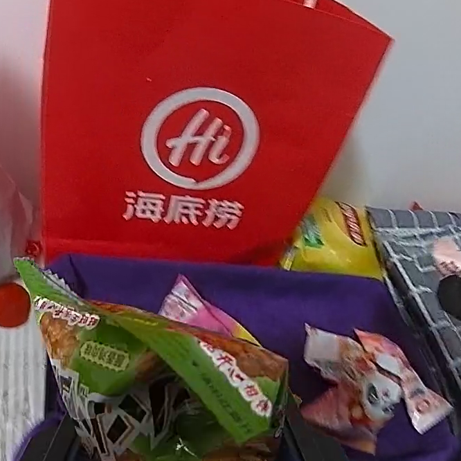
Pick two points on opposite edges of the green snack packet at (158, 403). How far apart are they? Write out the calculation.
Actual size ≈ 4.5 cm
Opposite edges: (78, 437), (277, 355)
Size in the image = √((277 − 78)² + (437 − 355)²) = 215 px
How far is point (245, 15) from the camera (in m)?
0.22
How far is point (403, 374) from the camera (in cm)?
34.1
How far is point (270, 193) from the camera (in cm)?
33.8
